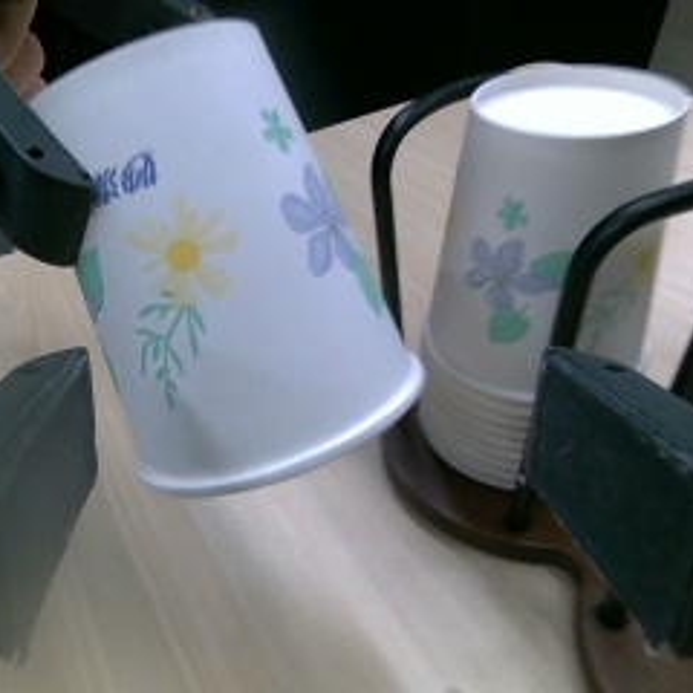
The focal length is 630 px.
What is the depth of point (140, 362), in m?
0.124
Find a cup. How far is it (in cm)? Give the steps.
Position in the image: (267, 371)
Endpoints: (102, 55), (303, 468)
Size in the image = √((303 − 102)² + (468 − 55)²) = 459 px
True size ≈ 8.4 cm
Distance from the camera = focal length × true size / size in the image = 630 × 8.4 / 459 = 11.5 cm
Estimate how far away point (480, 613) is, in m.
0.198
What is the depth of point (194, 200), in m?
0.115
